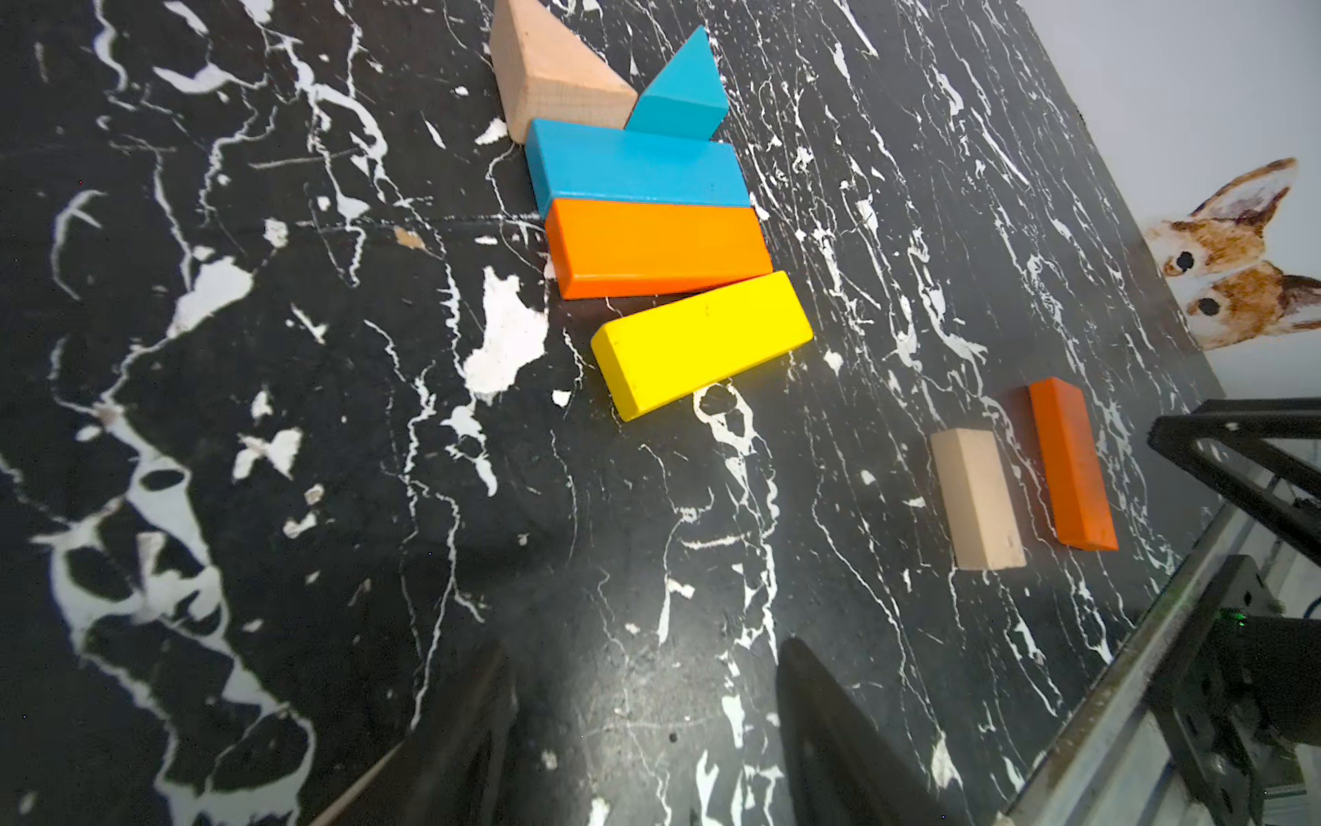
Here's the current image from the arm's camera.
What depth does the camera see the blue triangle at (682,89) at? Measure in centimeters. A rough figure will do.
17 cm or so.
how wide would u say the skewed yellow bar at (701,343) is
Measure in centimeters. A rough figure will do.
About 3 cm.
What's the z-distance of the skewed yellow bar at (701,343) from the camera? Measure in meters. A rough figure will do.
Estimated at 0.16 m.
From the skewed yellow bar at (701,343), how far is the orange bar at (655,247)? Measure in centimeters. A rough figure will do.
Roughly 4 cm.
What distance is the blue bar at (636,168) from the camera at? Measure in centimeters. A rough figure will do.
Estimated at 17 cm.
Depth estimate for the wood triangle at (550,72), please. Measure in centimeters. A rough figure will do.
Roughly 15 cm.
